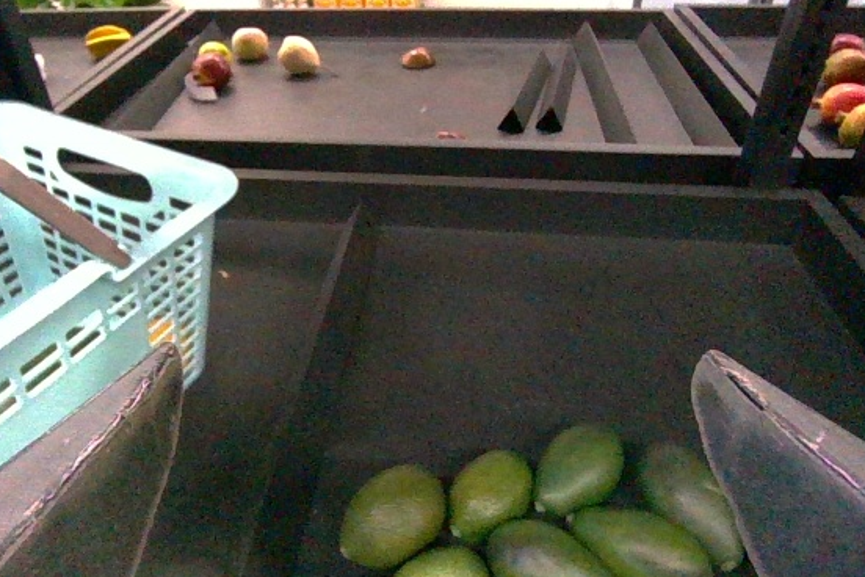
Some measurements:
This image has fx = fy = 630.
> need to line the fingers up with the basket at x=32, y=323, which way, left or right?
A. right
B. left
B
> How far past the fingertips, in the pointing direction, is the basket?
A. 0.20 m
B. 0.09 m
A
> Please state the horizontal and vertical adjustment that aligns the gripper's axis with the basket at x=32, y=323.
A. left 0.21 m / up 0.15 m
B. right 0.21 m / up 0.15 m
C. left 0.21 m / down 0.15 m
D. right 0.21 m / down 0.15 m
C
